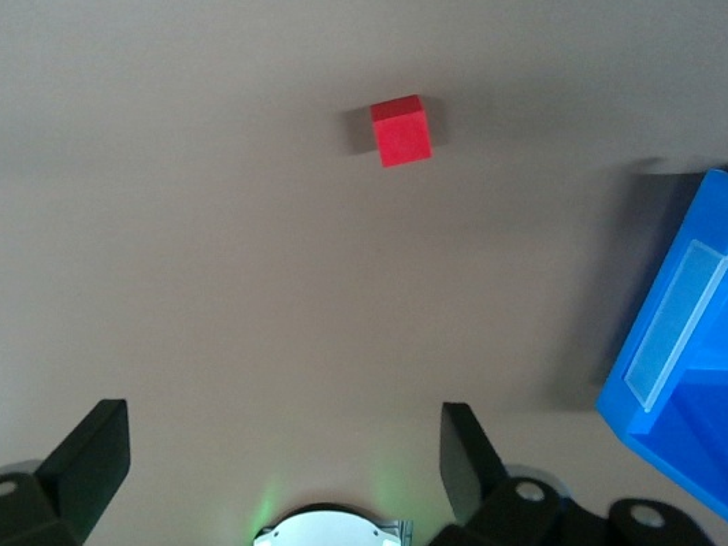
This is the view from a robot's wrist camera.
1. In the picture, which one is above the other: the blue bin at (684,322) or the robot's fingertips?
The blue bin at (684,322).
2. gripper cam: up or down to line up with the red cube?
Up.
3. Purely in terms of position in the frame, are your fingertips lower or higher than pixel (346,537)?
Higher.
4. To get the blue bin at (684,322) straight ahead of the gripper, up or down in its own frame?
Down.
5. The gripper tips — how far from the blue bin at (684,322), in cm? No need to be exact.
Roughly 36 centimeters.
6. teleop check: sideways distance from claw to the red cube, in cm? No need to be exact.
6 centimeters to the right.
